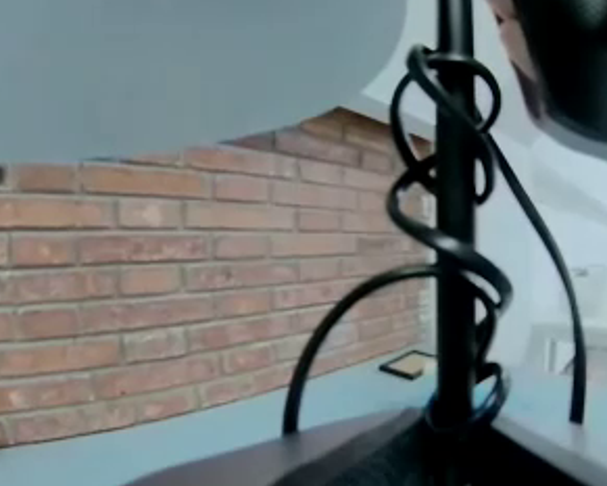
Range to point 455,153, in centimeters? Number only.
9.1
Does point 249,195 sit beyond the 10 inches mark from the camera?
yes
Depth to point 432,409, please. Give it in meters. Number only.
0.093
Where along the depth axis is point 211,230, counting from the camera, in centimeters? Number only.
65.9
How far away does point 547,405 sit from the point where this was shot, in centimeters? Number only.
43.0
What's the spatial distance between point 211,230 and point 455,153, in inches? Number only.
24.1
